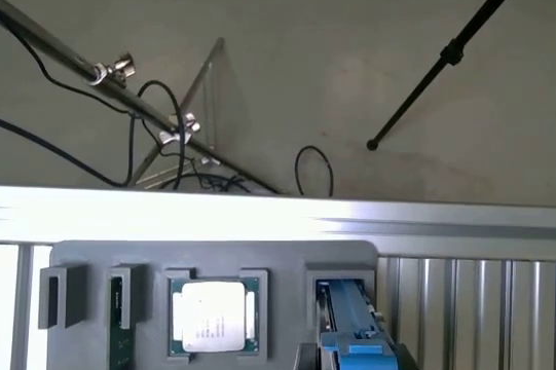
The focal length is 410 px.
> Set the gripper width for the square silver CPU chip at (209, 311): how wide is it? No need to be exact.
4 centimetres
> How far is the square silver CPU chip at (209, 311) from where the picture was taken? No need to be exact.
23 centimetres
